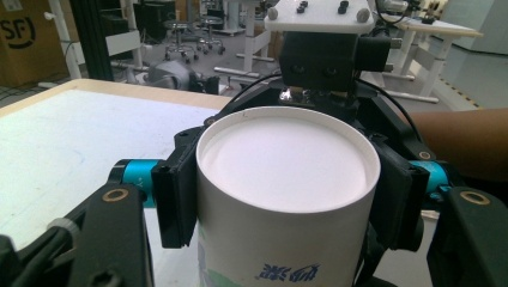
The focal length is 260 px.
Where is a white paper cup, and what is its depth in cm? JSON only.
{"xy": [288, 164], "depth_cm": 8.1}
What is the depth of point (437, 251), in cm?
6.8
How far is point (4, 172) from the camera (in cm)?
30.8
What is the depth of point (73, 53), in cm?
184.4
